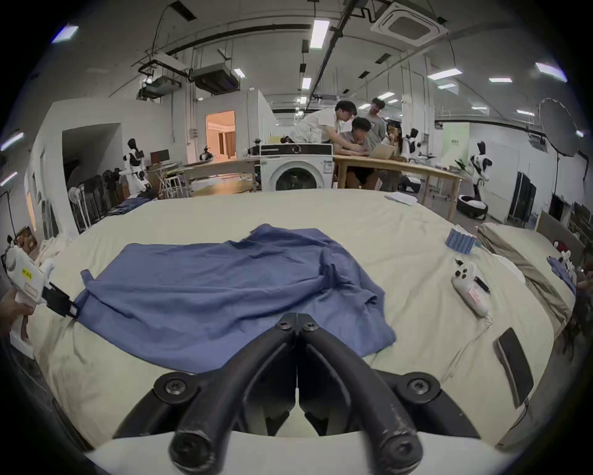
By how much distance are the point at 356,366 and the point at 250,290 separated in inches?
8.47

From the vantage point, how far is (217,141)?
5.70 metres

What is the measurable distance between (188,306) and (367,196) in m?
0.86

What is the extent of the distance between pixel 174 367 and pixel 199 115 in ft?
23.59

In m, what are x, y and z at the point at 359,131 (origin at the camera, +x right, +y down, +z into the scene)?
(0.764, -1.280, 1.789)

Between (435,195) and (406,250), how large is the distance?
430.8 centimetres

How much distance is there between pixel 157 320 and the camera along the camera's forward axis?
20.8cm

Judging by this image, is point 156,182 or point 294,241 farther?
point 156,182

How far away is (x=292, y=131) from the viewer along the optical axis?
1795 mm

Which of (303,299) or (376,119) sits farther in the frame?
(376,119)

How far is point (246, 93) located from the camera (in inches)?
177.72

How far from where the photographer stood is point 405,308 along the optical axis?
0.786 feet

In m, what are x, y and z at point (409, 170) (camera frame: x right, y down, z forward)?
(1.058, -0.626, 1.346)

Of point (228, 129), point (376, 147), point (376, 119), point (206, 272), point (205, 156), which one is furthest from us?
point (228, 129)

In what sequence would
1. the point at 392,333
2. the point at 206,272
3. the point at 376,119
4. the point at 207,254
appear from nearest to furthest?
the point at 392,333, the point at 206,272, the point at 207,254, the point at 376,119

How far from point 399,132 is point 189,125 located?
6177 mm

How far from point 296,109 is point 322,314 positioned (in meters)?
9.04

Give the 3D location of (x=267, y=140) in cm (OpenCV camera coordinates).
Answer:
(-124.7, -411.2, 667.2)

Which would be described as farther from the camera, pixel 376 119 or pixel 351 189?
pixel 376 119

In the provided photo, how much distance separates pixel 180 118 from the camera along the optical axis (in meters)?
4.07

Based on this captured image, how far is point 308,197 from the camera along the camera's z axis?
81.6 centimetres

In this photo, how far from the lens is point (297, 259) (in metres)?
0.35

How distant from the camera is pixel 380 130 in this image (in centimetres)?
204.3
